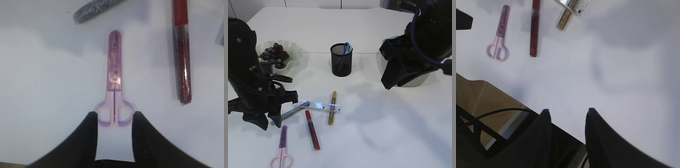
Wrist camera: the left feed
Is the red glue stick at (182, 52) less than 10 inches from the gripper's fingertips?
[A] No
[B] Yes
B
